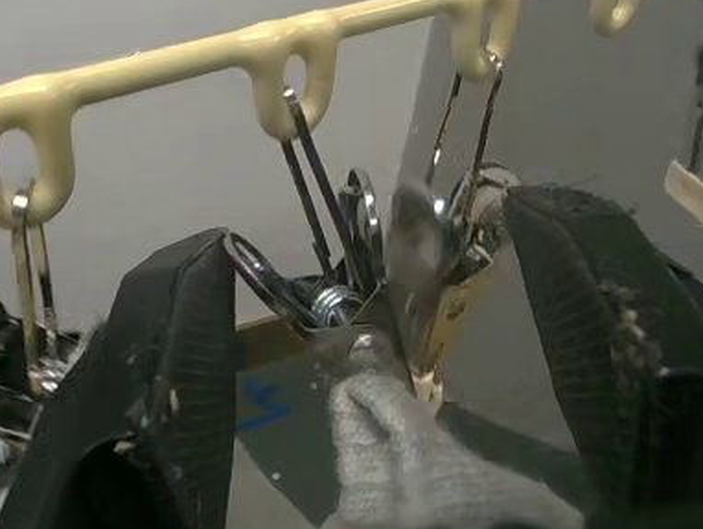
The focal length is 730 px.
Prompt: Of the two, the spot at pixel (127, 325) and the clip near (361, 277), which one is farther back?
1) the clip near (361, 277)
2) the spot at pixel (127, 325)
Response: 1) the clip near (361, 277)

Prompt: What is the distance between the spot at pixel (131, 376) and the spot at pixel (98, 349), measured point to point?
Response: 0.8cm

Prompt: how far is the spot at pixel (151, 323) from the clip near (361, 277) in real life
1) 5.0cm
2) 2.3cm
Response: 1) 5.0cm

Prompt: How far away does the spot at pixel (131, 376) sit from the point where this was shot?
1) 3.6cm
2) 7.3cm
Response: 2) 7.3cm

Prompt: how far is it the spot at pixel (140, 358) to the spot at pixel (324, 98)
1) 5.2cm
2) 3.0cm
3) 1.7cm
Response: 1) 5.2cm

Prompt: distance from camera to the spot at pixel (140, 358)?
1) 7.5cm
2) 3.5cm
3) 16.0cm
Response: 1) 7.5cm

Prompt: Let me know whether the spot at pixel (91, 456) is farther from the camera than 4cm.
1) Yes
2) No
Response: 1) Yes

